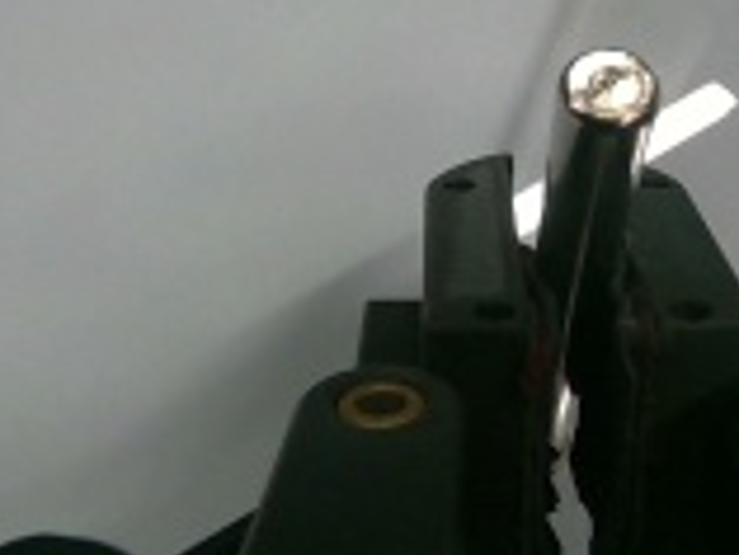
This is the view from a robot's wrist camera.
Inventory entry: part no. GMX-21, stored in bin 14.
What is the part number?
GMX-21

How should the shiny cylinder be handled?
Grip it firmly around its sides, since its smooth surface could slip.

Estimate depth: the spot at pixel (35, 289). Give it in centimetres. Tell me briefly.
Looks like 13.6 centimetres.

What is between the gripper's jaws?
A shiny metal cylinder

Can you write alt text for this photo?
A dark robotic gripper with a shiny, round-ended object between its jaws, against a plain grey background.

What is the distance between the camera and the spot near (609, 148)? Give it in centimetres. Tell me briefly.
Estimated at 6.8 centimetres.

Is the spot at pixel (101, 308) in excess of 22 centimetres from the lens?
no

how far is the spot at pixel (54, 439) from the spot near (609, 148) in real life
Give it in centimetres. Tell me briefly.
Around 8.4 centimetres, point to point.

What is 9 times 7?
63

